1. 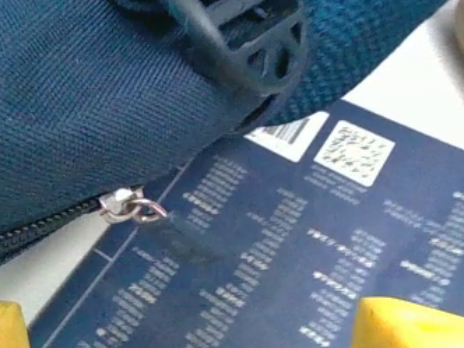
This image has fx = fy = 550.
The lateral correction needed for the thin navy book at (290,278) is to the right.
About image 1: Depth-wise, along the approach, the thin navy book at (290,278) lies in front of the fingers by 8.9cm.
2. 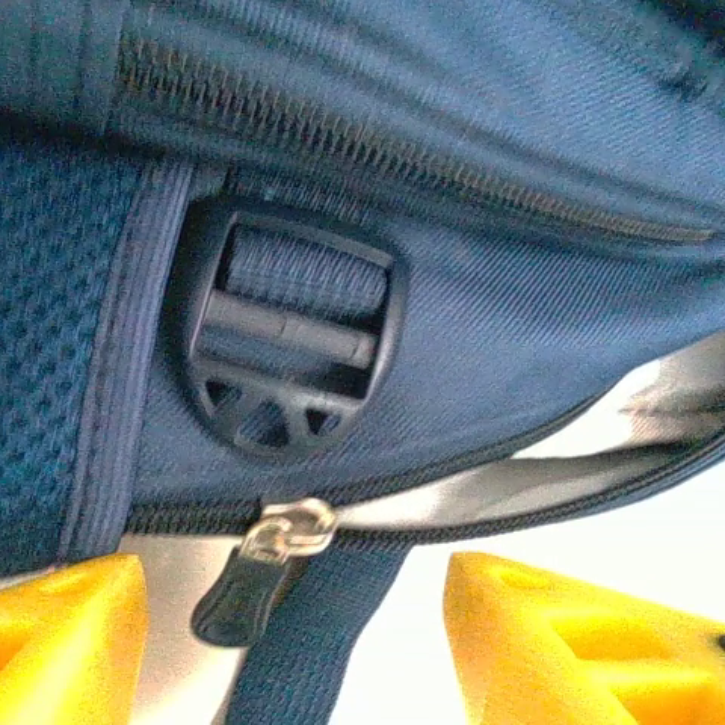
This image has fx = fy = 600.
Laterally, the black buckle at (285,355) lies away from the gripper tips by 0.2cm to the left.
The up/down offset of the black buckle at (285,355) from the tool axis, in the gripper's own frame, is 3.0cm up.
